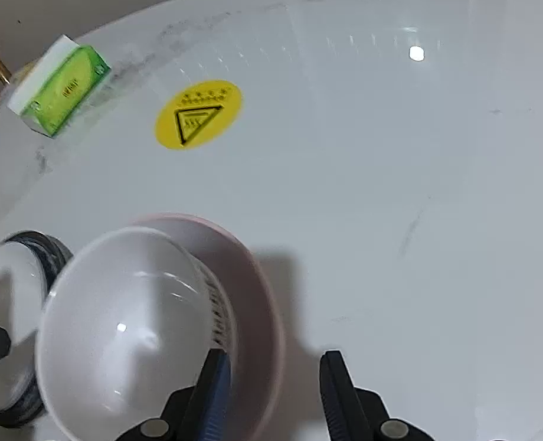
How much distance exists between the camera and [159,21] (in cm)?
50.8

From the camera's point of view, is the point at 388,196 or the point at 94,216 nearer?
the point at 388,196

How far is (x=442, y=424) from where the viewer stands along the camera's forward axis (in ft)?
0.582

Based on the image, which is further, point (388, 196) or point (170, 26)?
point (170, 26)

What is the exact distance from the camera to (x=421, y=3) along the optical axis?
370 millimetres

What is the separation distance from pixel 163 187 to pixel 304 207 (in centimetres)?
13.4

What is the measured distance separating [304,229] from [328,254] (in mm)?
27

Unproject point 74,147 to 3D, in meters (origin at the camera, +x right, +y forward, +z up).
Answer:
(-0.246, 0.405, 0.098)

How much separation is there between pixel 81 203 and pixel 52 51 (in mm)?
260

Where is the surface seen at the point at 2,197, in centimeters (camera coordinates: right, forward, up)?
(-38.9, 42.1, 4.6)

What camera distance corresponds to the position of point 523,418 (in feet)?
0.531

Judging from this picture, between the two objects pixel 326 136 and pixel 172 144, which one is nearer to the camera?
pixel 326 136

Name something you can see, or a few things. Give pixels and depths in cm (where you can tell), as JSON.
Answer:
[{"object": "white bowl", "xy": [119, 326]}, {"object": "floral plate", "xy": [2, 291], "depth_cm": 31.1}, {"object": "pink plate", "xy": [261, 302], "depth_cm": 15.3}]

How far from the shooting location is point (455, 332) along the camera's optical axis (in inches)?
7.95

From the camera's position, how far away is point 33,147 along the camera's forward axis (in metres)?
0.447

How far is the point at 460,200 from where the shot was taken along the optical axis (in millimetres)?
242

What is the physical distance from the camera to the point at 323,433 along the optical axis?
0.194 metres

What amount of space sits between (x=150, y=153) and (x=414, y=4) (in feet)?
1.187
